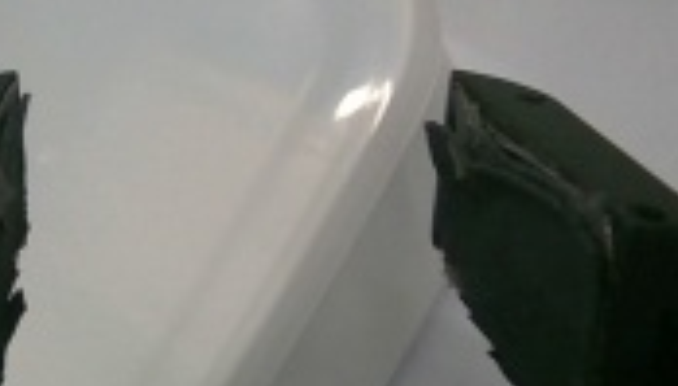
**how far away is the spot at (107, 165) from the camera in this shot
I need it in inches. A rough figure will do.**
5 in

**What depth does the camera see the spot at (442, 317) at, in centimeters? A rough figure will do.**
18 cm

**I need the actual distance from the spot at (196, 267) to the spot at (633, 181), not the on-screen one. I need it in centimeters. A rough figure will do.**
7 cm

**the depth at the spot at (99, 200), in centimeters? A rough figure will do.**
14 cm

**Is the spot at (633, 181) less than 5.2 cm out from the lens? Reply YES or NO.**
NO

